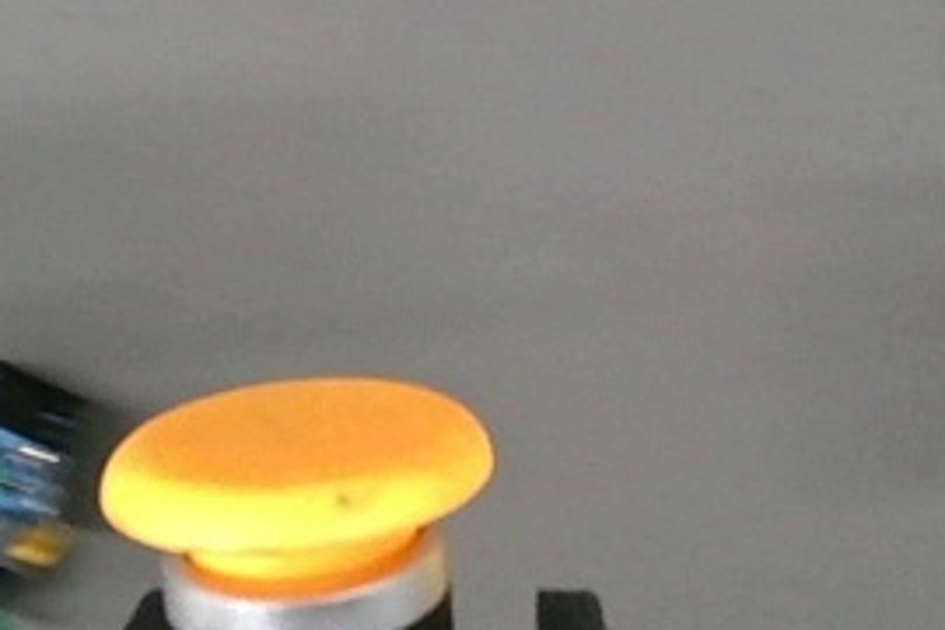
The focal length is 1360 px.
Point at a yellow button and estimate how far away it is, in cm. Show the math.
Location: (299, 484)
Edges: (103, 486), (481, 486)
Size in pixels = 481 − 103 = 378 px
Real size ≈ 3.6 cm
Depth = focal length × real size ÷ size in pixels = 1360 × 3.6 ÷ 378 = 13.0 cm
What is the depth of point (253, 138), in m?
0.34
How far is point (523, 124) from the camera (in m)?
0.34
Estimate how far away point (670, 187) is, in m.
0.34
